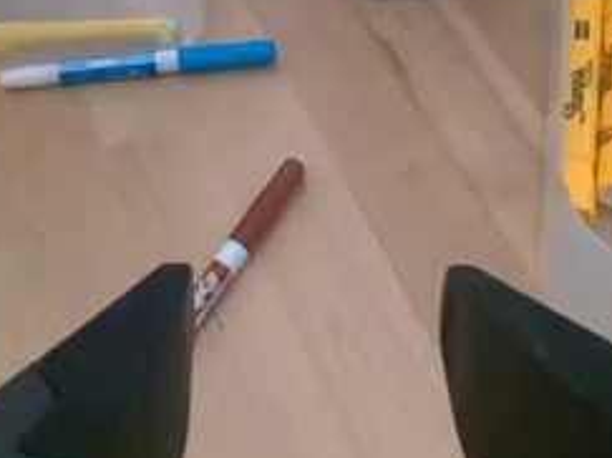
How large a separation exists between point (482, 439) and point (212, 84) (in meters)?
0.313

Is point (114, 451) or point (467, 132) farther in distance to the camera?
point (467, 132)

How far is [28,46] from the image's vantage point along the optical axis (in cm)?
38.8

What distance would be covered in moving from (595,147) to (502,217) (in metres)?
0.048

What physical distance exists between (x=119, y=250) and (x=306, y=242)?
0.080 meters

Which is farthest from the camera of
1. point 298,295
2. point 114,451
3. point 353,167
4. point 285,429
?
point 353,167

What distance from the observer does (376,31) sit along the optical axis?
40.1 cm

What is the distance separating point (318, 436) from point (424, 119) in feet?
0.493

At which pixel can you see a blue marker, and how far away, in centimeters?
(142, 61), 38.7 centimeters

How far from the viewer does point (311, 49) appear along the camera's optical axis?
1.303ft

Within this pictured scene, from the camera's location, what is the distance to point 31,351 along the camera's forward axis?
0.330 m

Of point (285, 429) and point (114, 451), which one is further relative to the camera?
point (285, 429)

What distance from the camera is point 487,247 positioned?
13.53 inches

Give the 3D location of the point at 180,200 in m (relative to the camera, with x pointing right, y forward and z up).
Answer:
(-0.056, 0.361, 0.013)

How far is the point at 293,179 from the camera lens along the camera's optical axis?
1.166ft

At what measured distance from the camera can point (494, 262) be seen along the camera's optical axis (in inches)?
13.41

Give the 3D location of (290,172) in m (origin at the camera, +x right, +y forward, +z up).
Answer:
(-0.007, 0.356, 0.025)

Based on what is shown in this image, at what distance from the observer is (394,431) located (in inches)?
12.22
